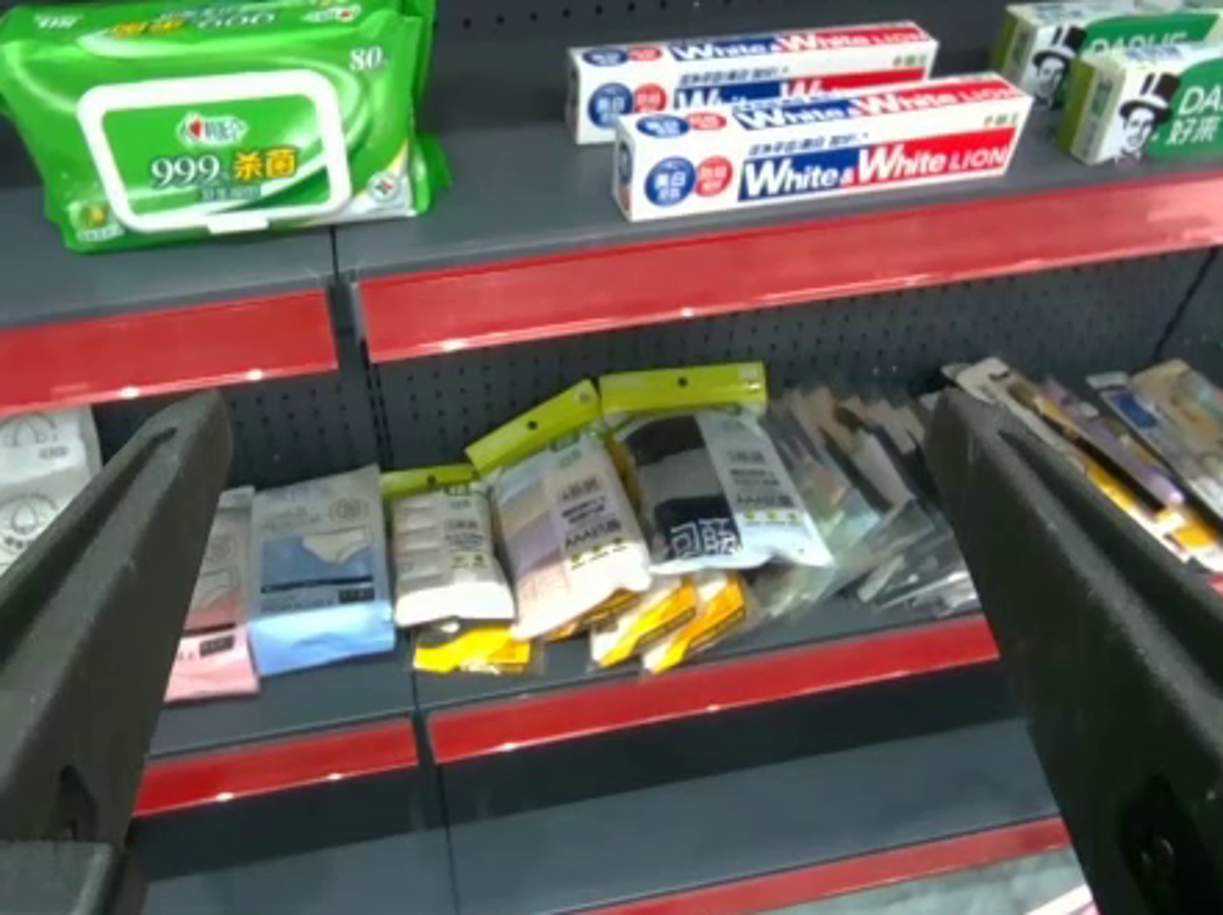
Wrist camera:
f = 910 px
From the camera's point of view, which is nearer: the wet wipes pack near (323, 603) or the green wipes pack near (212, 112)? The green wipes pack.
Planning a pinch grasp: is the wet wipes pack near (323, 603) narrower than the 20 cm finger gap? Yes.
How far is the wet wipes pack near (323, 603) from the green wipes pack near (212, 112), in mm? 430 mm.
